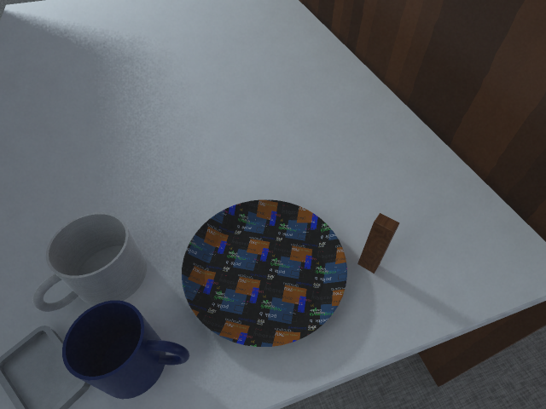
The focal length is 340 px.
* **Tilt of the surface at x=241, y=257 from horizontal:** 0 degrees
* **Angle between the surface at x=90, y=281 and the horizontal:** 90 degrees
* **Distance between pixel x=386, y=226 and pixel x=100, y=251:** 385 mm
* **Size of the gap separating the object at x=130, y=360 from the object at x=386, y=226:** 241 mm
